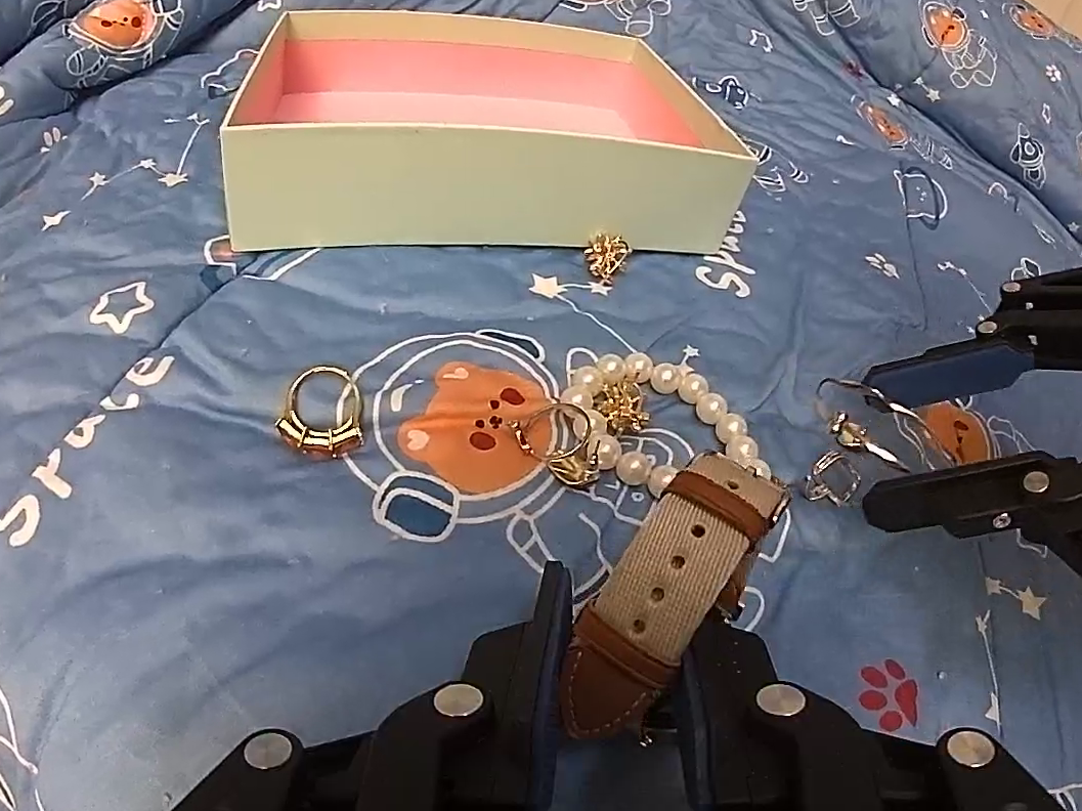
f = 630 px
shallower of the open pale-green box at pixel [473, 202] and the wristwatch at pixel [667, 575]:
The wristwatch
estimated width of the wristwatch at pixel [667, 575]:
1.7cm
